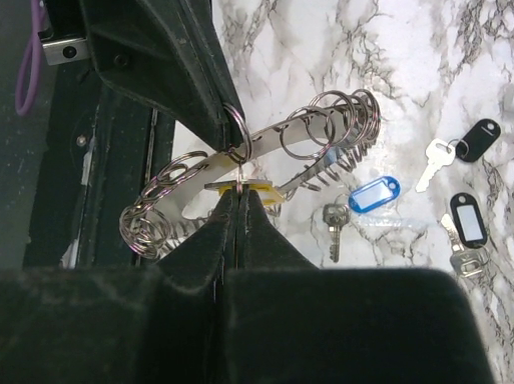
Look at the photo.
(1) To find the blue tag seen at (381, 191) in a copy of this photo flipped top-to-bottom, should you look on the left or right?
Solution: Right.
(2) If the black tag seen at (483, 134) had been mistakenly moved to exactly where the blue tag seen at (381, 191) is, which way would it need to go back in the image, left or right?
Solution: Right.
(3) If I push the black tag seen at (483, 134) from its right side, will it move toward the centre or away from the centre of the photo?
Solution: Toward the centre.
